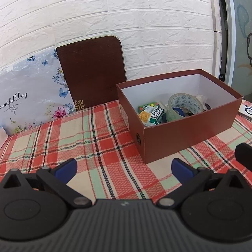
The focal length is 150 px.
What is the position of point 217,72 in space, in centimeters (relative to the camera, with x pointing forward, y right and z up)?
(61.8, 48.9, 28.2)

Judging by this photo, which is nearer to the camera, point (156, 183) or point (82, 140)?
point (156, 183)

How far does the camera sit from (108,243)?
3.7 cm

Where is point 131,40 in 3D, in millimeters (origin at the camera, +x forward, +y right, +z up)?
(454, 23, 309)

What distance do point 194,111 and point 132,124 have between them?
7.04 inches

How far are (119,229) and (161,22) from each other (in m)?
0.60

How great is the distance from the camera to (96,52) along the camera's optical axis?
42.8 cm

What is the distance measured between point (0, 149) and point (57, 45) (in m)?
0.44

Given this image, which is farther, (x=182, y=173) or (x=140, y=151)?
(x=140, y=151)

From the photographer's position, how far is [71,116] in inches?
18.72

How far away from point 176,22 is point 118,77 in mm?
340

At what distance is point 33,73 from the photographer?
0.39m

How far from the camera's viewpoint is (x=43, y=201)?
53mm

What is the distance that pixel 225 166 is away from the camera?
0.819ft

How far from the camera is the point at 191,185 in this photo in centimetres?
7.1

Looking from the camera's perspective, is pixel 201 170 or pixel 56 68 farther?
pixel 56 68

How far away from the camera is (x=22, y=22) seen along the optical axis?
0.29 meters
